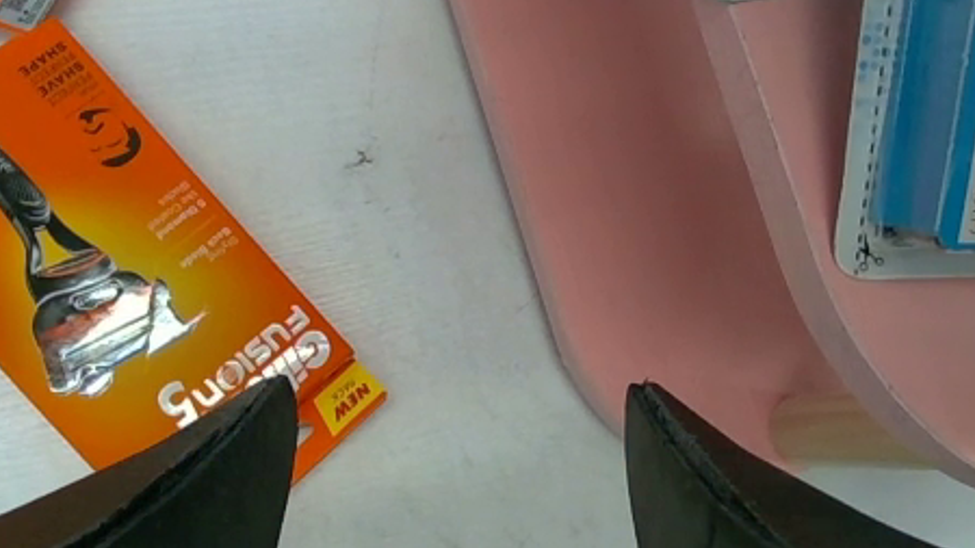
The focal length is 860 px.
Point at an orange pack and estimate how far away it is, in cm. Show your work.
Position in the image: (27, 191)
Opposite edges: (7, 373), (209, 193)
Span in pixels = √((209 − 7)² + (373 − 193)²) = 271 px
Physical span ≈ 9.8 cm
Distance = focal length × physical span / span in pixels = 860 × 9.8 / 271 = 31.1 cm
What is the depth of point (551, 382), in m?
0.380
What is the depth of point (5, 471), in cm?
31.9
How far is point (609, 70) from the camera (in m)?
0.382
